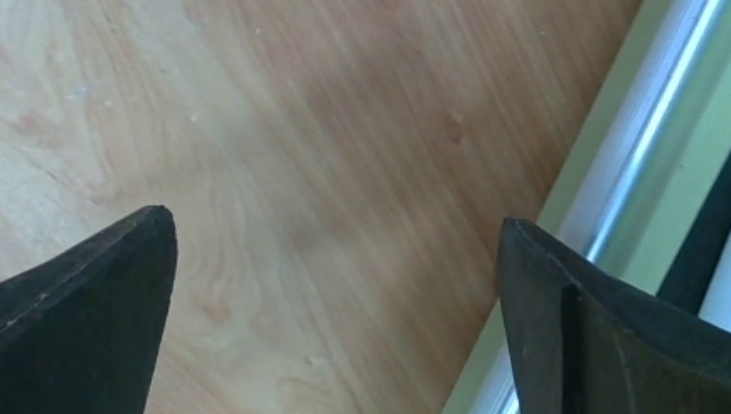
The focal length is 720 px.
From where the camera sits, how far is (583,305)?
94mm

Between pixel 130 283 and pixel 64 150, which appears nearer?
pixel 130 283

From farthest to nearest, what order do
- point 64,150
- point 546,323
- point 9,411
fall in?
point 64,150
point 546,323
point 9,411

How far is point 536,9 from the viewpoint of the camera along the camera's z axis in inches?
8.34

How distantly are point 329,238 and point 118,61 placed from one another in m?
0.079

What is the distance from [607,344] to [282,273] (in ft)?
0.485

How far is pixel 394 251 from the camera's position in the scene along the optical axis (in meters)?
0.227

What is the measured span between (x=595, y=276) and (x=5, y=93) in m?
0.158

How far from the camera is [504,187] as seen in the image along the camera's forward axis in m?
0.228

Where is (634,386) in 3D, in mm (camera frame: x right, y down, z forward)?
(27, 18, 74)

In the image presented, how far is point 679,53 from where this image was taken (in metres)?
0.150

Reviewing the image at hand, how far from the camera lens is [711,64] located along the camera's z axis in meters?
0.147

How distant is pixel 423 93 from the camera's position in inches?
8.37

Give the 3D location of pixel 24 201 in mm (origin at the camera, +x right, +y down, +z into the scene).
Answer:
(-94, -2, 198)

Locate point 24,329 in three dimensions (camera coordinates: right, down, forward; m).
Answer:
(-0.040, 0.014, 0.087)

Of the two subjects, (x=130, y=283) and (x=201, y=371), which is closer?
(x=130, y=283)

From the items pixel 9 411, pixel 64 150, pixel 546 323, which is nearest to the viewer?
pixel 9 411

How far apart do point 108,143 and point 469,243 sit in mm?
113

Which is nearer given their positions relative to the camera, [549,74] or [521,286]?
[521,286]

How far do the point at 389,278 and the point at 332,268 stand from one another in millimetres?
19

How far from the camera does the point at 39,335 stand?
9.0 centimetres

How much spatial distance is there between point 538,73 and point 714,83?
2.97 inches

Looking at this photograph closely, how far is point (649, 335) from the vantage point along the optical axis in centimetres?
8.2
